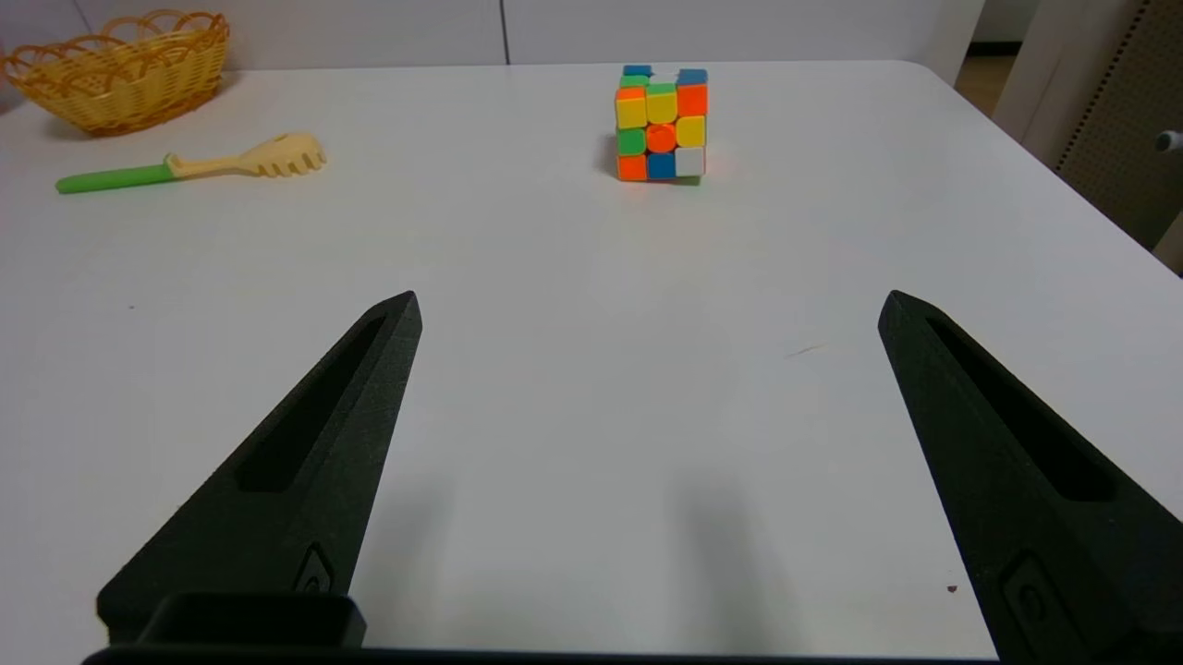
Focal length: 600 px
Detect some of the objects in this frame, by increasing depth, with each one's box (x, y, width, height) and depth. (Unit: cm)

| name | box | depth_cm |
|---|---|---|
| rubik's cube | [616, 65, 92, 116] | 37.1 |
| yellow wicker basket | [3, 10, 226, 126] | 47.1 |

